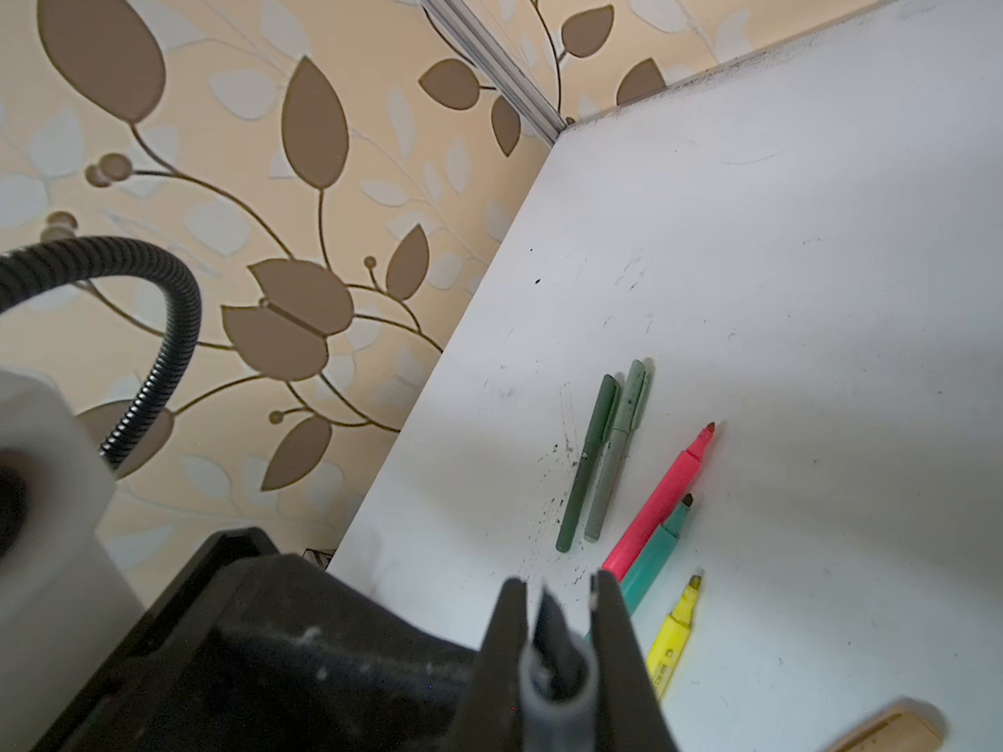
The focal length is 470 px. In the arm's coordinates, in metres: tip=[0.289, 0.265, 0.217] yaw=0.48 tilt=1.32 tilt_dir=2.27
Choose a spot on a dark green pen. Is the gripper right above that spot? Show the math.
Dark green pen: pixel (602, 418)
Going straight down, the gripper lands at: (860, 721)
Offset right in the image ≈ -0.114 m
Offset up in the image ≈ 0.196 m
Image right, in the arm's axes = (cos(yaw), sin(yaw)) = (cos(0.48), sin(0.48)) = (0.887, 0.462)
Image up, in the arm's axes = (-sin(yaw), cos(yaw)) = (-0.462, 0.887)
Move = offset right × image right + offset up × image up = -0.114 × (0.887, 0.462) + 0.196 × (-0.462, 0.887) = (-0.192, 0.121) m
Goal = tip + move = (0.289, 0.265) + (-0.192, 0.121) = (0.097, 0.386) m
Distance to move = √((-0.192)² + 0.121²) = 0.227 m
Lined up (within 0.02 m)? 0.227 ≥ 0.02, so no
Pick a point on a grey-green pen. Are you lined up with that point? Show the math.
Grey-green pen: pixel (634, 388)
Going straight down, the gripper lands at: (860, 721)
Offset right in the image ≈ -0.079 m
Offset up in the image ≈ 0.206 m
Image right, in the arm's axes = (cos(yaw), sin(yaw)) = (cos(0.48), sin(0.48)) = (0.887, 0.462)
Image up, in the arm's axes = (-sin(yaw), cos(yaw)) = (-0.462, 0.887)
Move = offset right × image right + offset up × image up = -0.079 × (0.887, 0.462) + 0.206 × (-0.462, 0.887) = (-0.165, 0.146) m
Goal = tip + move = (0.289, 0.265) + (-0.165, 0.146) = (0.124, 0.411) m
Distance to move = √((-0.165)² + 0.146²) = 0.220 m
Lined up (within 0.02 m)? 0.220 ≥ 0.02, so no
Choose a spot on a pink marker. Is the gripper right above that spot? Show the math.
Pink marker: pixel (672, 488)
Going straight down, the gripper lands at: (860, 721)
Offset right in the image ≈ -0.062 m
Offset up in the image ≈ 0.119 m
Image right, in the arm's axes = (cos(yaw), sin(yaw)) = (cos(0.48), sin(0.48)) = (0.887, 0.462)
Image up, in the arm's axes = (-sin(yaw), cos(yaw)) = (-0.462, 0.887)
Move = offset right × image right + offset up × image up = -0.062 × (0.887, 0.462) + 0.119 × (-0.462, 0.887) = (-0.110, 0.077) m
Goal = tip + move = (0.289, 0.265) + (-0.110, 0.077) = (0.179, 0.342) m
Distance to move = √((-0.110)² + 0.077²) = 0.134 m
Lined up (within 0.02 m)? 0.134 ≥ 0.02, so no
